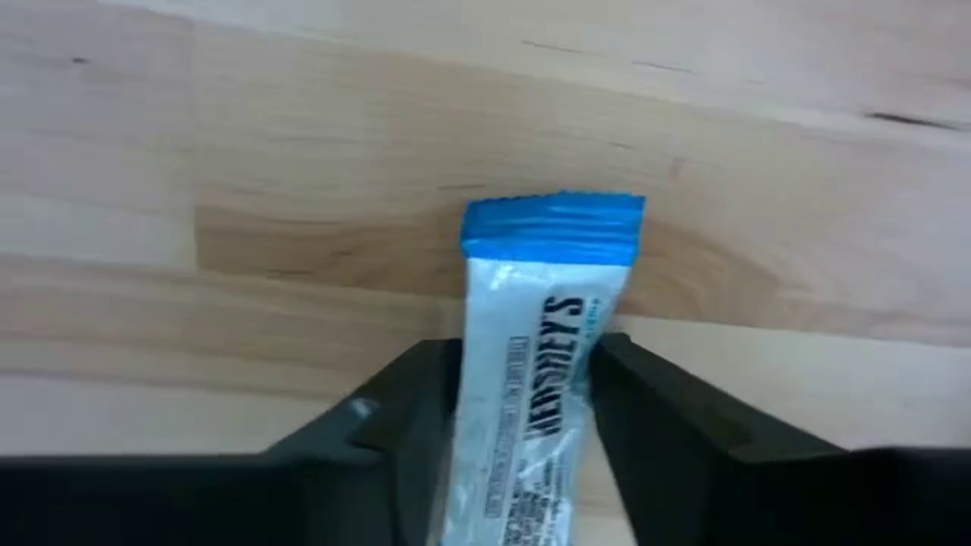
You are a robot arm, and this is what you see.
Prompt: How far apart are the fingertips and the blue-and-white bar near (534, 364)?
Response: Roughly 2.3 centimetres.

